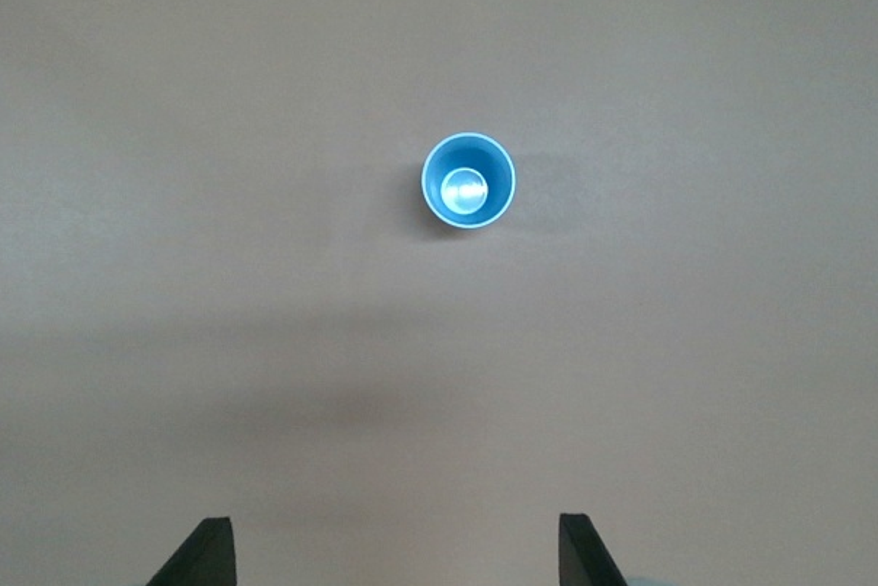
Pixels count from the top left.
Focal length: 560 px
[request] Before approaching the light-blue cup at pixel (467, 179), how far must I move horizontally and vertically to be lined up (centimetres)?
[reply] 4.8 cm right, 15.3 cm up.
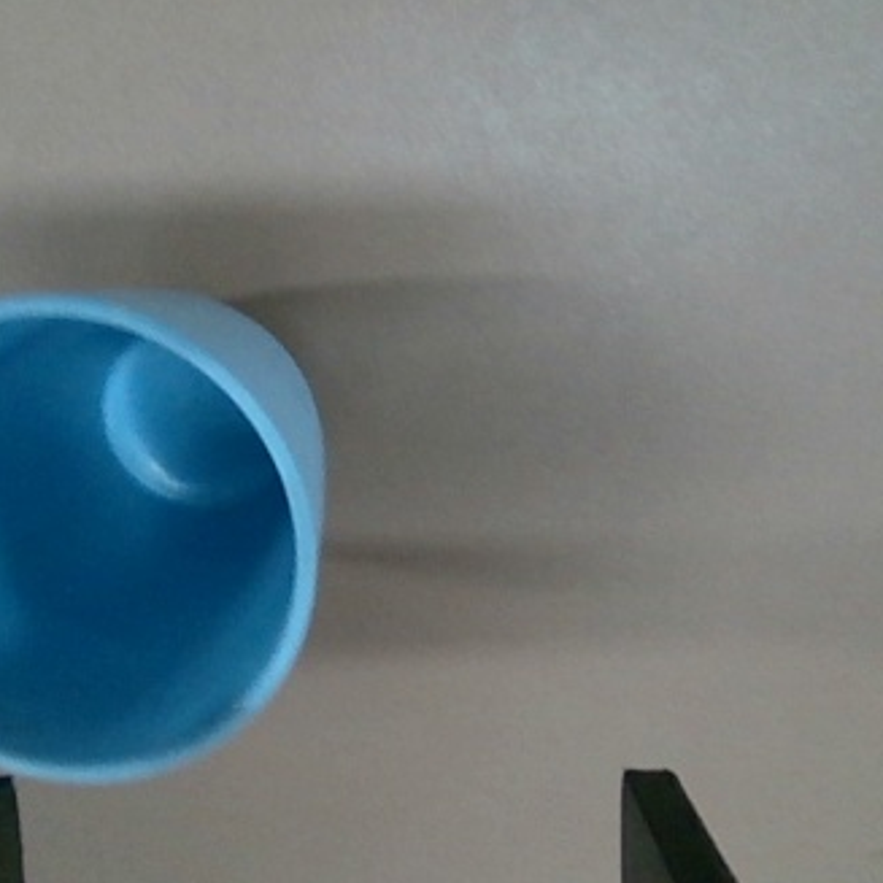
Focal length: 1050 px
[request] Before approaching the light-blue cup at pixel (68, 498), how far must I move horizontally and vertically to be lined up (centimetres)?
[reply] 6.4 cm left, 3.0 cm up.
